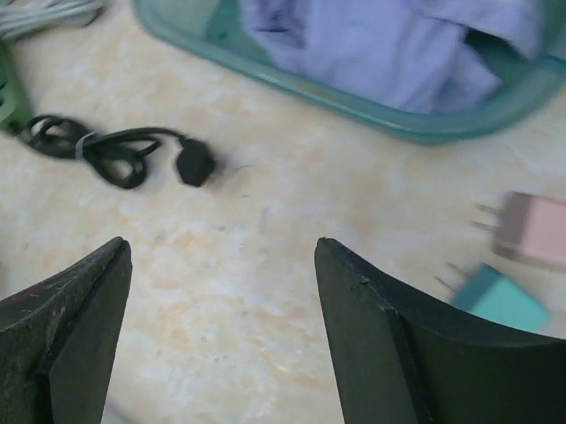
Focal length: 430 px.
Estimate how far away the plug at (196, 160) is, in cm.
36.3
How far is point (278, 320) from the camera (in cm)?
34.0
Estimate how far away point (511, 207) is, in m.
0.28
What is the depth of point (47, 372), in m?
0.08
